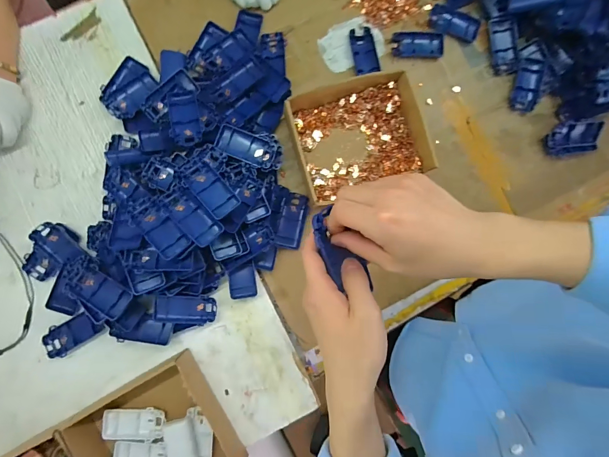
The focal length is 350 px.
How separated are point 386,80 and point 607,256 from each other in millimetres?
428

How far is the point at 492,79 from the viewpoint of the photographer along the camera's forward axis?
2.063 feet

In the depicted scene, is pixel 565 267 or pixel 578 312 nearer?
pixel 565 267

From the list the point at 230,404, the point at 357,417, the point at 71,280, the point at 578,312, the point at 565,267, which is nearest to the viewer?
the point at 565,267

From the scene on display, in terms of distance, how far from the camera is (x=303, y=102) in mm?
588

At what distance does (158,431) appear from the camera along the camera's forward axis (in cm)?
56.1

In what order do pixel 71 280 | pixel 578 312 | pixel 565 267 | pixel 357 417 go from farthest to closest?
1. pixel 71 280
2. pixel 578 312
3. pixel 357 417
4. pixel 565 267

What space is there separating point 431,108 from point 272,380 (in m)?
0.547

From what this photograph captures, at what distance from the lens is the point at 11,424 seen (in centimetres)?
55.7

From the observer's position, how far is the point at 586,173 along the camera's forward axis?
2.086 feet

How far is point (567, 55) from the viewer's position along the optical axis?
594 mm

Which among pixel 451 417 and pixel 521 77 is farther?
pixel 521 77

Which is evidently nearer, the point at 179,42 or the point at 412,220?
the point at 412,220

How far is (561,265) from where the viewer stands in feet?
0.818

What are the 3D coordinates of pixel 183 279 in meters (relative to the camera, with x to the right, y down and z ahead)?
(-0.182, 0.076, 0.523)

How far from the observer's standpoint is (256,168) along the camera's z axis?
56.1 cm

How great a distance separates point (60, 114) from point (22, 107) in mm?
56

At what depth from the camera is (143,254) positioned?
1.670ft

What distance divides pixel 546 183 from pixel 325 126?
0.416 meters

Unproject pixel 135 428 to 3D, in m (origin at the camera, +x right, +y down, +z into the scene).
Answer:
(-0.272, 0.324, 0.562)

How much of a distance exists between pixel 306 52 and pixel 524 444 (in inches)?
24.71

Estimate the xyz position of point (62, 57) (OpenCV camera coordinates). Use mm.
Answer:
(-417, -295, 600)

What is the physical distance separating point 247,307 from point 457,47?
1.935ft
